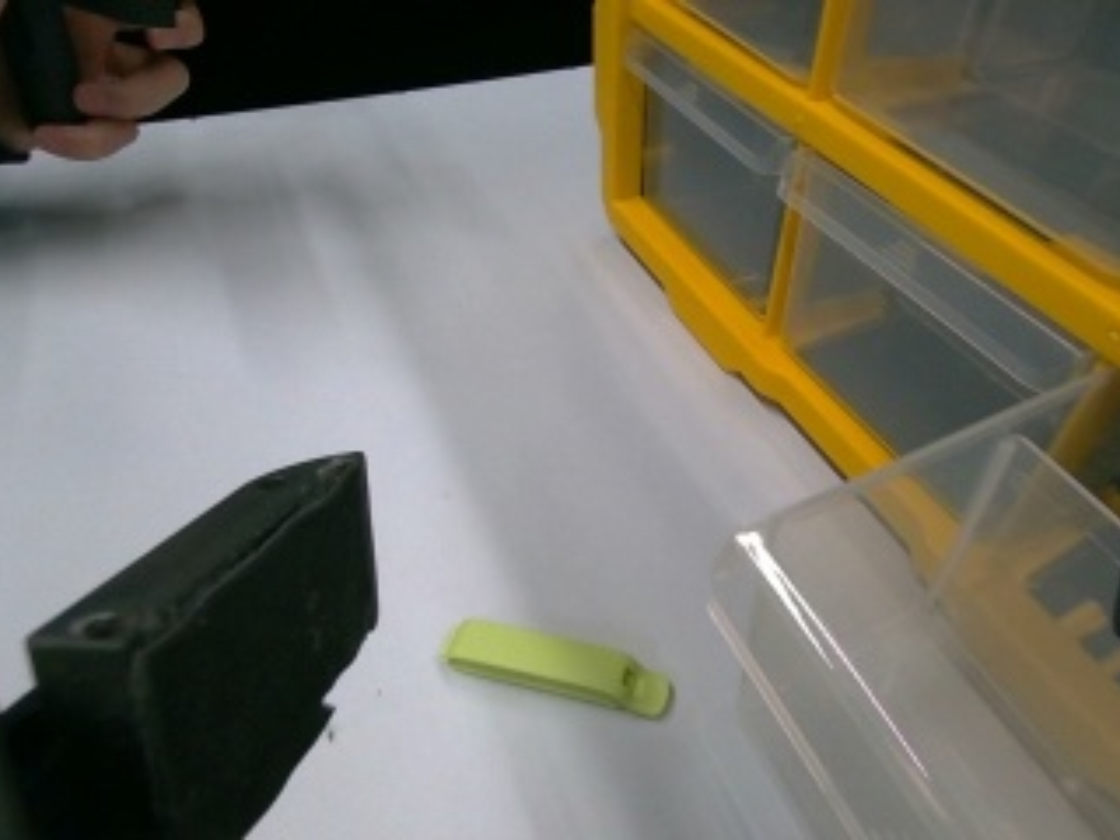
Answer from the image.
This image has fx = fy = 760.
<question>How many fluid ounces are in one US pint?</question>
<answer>There are 16 US fluid ounces in one US pint.</answer>
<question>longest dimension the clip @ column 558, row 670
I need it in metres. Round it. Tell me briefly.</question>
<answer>close to 0.07 meters</answer>
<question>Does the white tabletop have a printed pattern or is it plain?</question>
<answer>Plain, with no printed pattern</answer>
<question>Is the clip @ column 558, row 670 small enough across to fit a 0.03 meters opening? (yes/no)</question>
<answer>yes</answer>
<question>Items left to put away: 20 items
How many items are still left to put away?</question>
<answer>There are 20 items left to put away.</answer>
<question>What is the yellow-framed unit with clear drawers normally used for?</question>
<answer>Storing and sorting small items</answer>
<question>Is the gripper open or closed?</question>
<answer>The gripper looks open, with nothing held against the dark jaw in view.</answer>
